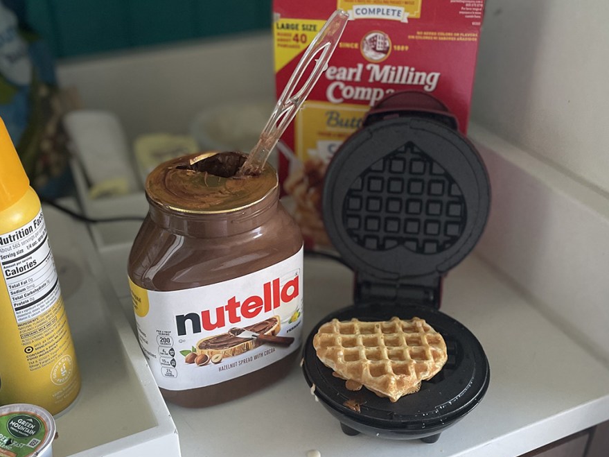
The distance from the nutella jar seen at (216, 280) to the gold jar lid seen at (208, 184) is 2.2 inches.
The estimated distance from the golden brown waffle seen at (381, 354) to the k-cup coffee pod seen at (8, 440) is 8.9 inches.
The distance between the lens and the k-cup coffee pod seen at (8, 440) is 23.1 inches.
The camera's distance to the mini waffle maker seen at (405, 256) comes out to 27.5 inches.
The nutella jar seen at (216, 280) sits 23.8 inches from the camera.
